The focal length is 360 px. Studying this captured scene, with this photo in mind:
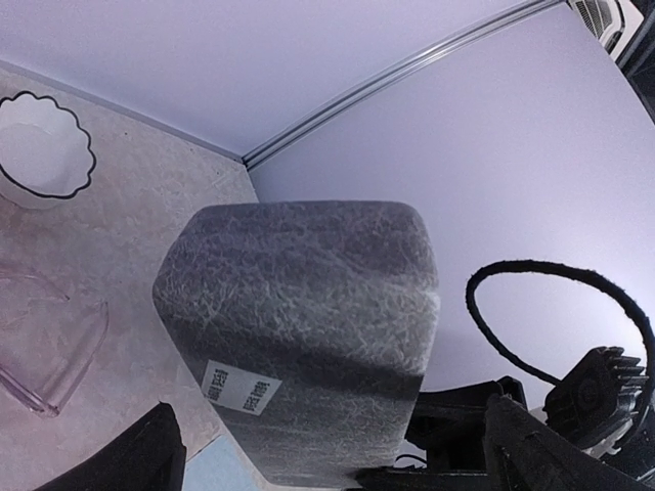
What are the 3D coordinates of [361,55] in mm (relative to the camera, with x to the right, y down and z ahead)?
(69, -400, 687)

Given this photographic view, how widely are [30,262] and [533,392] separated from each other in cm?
86.8

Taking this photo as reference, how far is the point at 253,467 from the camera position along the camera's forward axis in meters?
0.400

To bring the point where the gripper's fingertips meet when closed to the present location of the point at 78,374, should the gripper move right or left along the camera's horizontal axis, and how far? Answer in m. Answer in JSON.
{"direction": "left", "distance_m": 0.235}

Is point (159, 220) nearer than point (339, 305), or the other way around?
point (339, 305)

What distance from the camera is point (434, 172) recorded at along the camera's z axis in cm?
74.9

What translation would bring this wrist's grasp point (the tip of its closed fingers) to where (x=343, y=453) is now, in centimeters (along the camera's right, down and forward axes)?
(0.4, 2.8, 2.7)

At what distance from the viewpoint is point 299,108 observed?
791mm

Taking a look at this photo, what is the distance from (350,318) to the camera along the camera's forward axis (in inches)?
2.99

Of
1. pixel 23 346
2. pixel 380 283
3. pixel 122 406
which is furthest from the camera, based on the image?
pixel 122 406

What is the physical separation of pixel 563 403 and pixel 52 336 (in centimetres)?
38.7

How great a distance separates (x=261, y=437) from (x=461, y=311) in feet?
2.210

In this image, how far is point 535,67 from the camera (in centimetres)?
66.9

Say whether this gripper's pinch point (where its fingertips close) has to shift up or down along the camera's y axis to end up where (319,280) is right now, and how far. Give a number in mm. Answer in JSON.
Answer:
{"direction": "up", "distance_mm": 44}

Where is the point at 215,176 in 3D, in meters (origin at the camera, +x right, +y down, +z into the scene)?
(-0.225, -0.138, 0.687)

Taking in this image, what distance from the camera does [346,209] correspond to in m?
0.089

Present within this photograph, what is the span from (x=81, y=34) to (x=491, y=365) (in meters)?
0.930

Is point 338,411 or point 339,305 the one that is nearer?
point 339,305

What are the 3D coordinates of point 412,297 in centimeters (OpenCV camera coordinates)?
(1.7, 1.0, 7.2)

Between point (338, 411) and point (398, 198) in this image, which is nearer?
point (338, 411)

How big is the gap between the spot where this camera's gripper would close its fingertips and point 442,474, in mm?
86

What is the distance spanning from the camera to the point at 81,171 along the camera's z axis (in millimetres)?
335

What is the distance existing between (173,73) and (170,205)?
225mm

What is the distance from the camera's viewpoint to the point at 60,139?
334mm

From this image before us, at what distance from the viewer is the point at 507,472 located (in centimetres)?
7.9

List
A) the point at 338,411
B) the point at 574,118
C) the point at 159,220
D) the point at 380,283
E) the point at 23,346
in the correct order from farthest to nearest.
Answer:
the point at 574,118 > the point at 159,220 > the point at 23,346 > the point at 338,411 > the point at 380,283

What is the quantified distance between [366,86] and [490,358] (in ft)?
2.193
